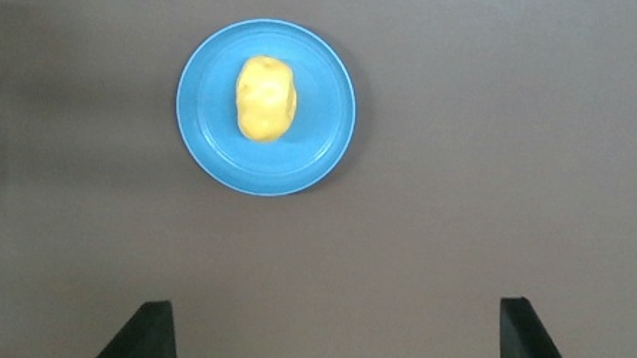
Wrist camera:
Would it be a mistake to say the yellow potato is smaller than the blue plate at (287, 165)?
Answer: no
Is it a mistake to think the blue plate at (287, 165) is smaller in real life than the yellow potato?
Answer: yes
